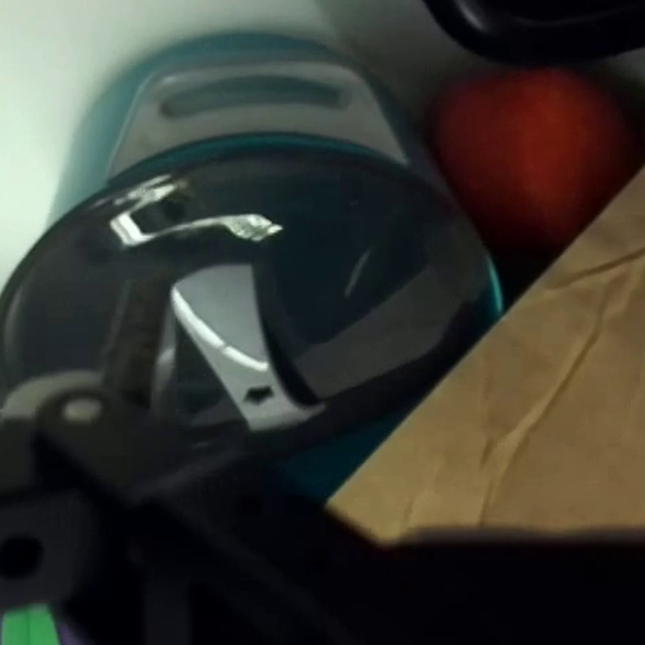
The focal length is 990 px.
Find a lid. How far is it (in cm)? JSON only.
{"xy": [315, 261], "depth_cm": 19.6}
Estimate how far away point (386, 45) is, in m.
0.277
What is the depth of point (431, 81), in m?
0.283
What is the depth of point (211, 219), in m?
0.188
